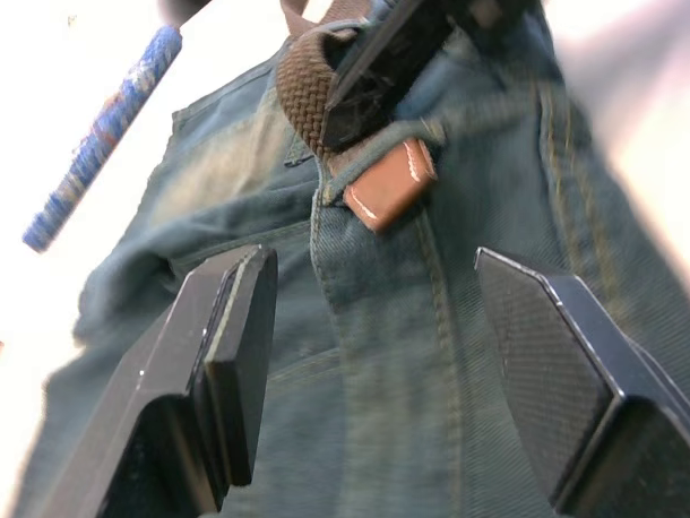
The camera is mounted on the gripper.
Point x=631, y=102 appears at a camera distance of 6.3 inches.
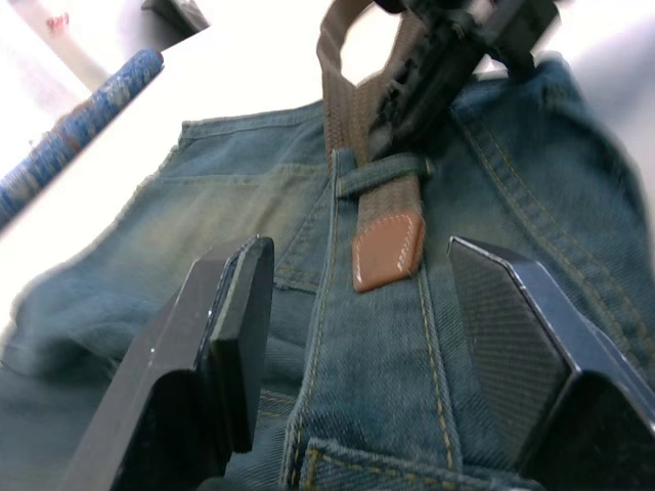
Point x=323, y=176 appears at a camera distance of 10.1 inches.
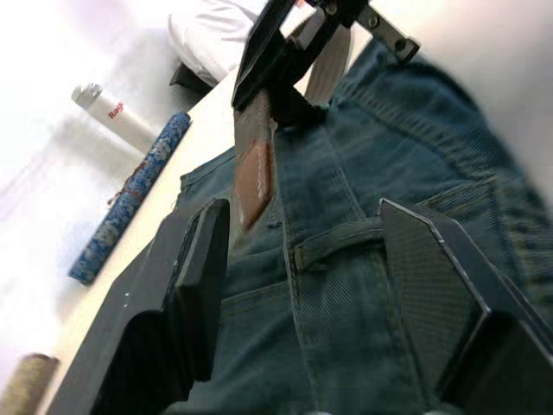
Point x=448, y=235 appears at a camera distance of 2.7 inches.
